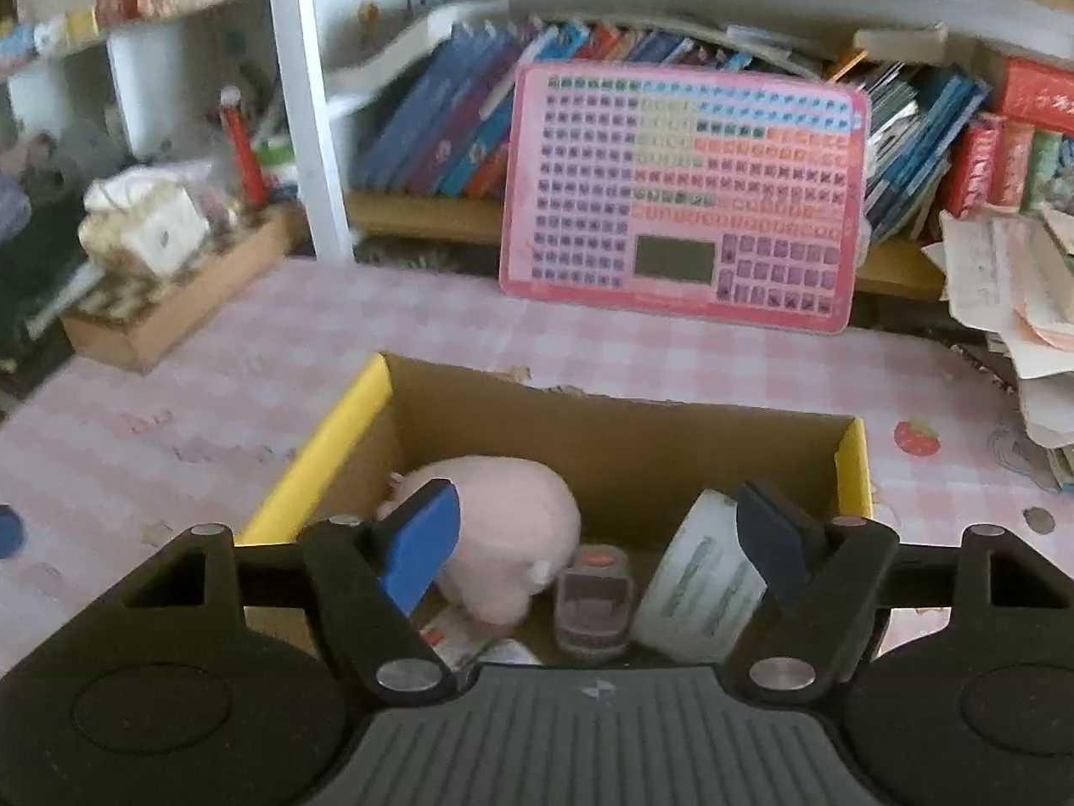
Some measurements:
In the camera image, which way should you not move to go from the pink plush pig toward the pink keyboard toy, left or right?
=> Left.
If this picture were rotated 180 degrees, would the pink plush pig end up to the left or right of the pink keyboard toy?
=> Right.
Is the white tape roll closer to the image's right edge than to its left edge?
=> Yes.
